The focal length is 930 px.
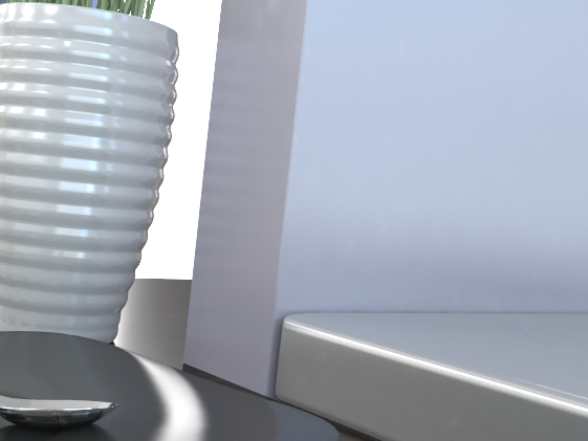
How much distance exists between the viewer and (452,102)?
0.68 metres

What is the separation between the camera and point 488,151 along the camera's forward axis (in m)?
0.72

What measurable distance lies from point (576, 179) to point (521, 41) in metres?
0.14

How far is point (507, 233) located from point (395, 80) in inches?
6.8

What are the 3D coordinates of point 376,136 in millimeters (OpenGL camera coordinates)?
(57, 58, -641)

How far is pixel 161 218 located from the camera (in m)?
7.20

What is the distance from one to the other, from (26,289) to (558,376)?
38cm

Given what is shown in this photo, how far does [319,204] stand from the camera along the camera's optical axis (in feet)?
2.01

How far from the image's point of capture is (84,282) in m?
0.67

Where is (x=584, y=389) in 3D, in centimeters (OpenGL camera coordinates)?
(14, -8, -44)

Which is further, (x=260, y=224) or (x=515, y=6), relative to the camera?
(x=515, y=6)

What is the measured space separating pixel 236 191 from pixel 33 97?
0.52ft

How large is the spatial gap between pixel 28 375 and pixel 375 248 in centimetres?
31

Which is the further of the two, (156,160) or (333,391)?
(156,160)

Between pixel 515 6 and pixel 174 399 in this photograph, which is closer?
pixel 174 399

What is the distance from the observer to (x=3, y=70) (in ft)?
2.14

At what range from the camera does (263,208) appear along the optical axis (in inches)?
24.2

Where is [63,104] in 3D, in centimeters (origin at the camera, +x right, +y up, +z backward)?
(-16, 8, -64)

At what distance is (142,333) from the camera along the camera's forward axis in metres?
0.78

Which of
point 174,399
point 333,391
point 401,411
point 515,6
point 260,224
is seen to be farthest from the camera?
point 515,6

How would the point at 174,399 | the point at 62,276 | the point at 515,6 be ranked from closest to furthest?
the point at 174,399
the point at 62,276
the point at 515,6

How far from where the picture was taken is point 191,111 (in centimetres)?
697

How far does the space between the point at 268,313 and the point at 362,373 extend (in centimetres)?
9
